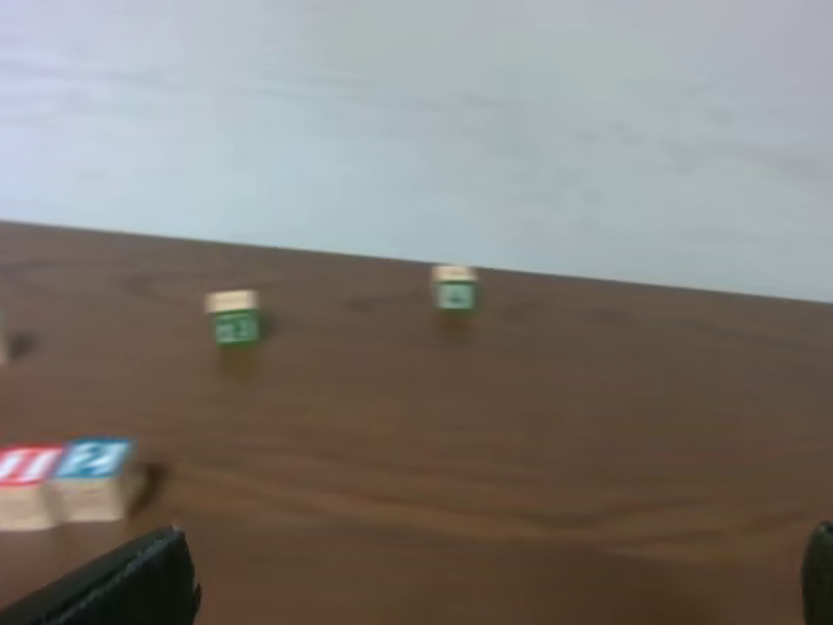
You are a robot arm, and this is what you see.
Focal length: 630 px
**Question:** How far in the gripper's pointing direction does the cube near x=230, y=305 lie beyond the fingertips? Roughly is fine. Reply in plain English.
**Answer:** Only counting the approach direction, the cube near x=230, y=305 is forward of the fingertip plane by 0.35 m.

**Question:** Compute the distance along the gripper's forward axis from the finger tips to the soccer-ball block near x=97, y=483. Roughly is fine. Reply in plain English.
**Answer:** In the pointing direction, the distance still to close between the jaws and the soccer-ball block near x=97, y=483 is 0.17 m.

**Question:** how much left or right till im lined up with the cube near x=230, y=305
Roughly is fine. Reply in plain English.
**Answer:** The off-center distance of the cube near x=230, y=305 from the gripper centerline is 0.19 m left.

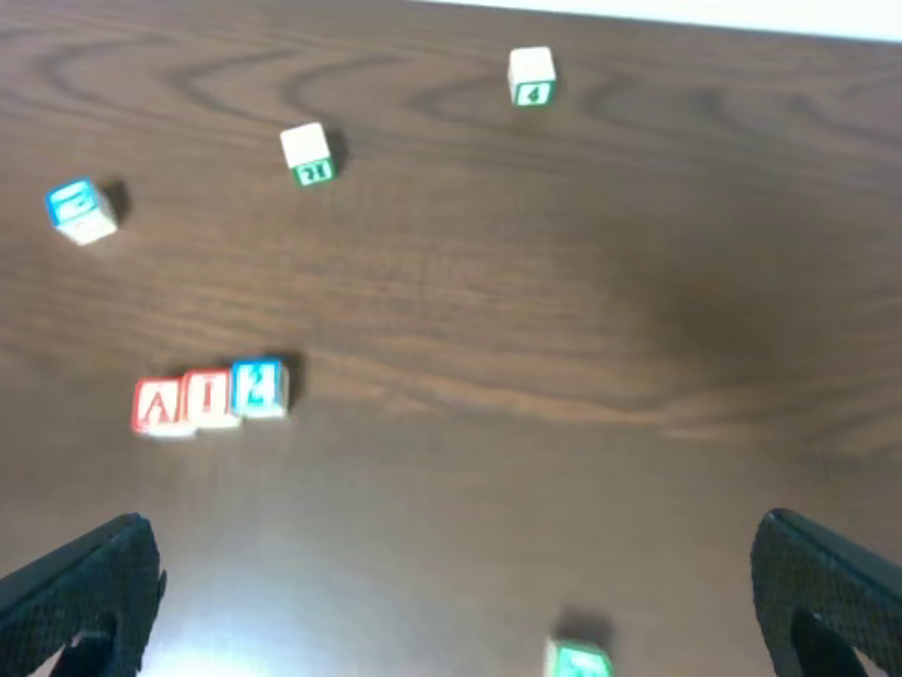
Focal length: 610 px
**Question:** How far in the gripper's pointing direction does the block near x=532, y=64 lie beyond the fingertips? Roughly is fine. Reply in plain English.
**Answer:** Only counting the approach direction, the block near x=532, y=64 is forward of the fingertip plane by 0.43 m.

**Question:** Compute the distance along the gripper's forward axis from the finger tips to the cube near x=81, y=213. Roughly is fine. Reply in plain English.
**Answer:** In the pointing direction, the distance still to close between the jaws and the cube near x=81, y=213 is 0.34 m.

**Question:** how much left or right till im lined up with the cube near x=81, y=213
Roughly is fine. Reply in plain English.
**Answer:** The off-center distance of the cube near x=81, y=213 from the gripper centerline is 0.25 m left.

